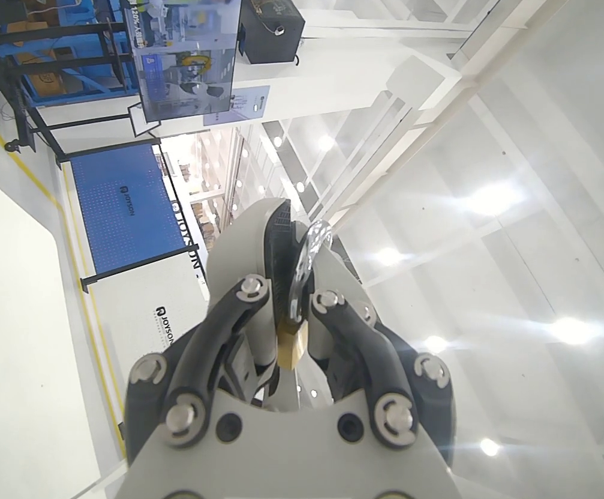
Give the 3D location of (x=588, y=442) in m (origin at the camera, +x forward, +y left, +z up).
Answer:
(3.114, -3.273, -2.222)

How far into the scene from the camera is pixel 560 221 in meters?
2.811

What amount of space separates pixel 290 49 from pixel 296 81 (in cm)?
31.2

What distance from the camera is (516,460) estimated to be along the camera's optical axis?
157.68 inches

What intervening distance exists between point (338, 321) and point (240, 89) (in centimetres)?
244.8

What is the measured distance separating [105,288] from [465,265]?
4303 millimetres

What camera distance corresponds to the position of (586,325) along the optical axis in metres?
2.766

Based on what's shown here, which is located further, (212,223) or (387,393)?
(212,223)

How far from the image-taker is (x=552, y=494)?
142.73 inches

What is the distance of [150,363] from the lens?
8.2 centimetres

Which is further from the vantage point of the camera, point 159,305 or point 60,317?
point 159,305

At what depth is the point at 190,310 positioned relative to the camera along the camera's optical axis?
2.348m

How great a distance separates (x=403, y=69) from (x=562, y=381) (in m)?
3.952

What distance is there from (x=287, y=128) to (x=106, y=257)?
178.04 inches

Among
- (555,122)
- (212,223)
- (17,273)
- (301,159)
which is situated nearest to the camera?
(17,273)

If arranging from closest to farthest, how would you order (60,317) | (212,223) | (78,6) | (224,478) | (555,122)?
(224,478) → (60,317) → (78,6) → (555,122) → (212,223)

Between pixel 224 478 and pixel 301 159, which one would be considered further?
pixel 301 159

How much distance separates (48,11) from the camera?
6.038 ft

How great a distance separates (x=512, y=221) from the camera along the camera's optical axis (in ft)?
10.732

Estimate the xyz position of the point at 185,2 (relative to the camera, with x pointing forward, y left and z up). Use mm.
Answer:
(1499, 685, 1441)

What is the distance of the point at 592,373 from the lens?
3.024 meters

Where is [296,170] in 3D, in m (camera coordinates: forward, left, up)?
(5.909, 0.124, 1.657)

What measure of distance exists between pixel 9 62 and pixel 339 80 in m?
2.433
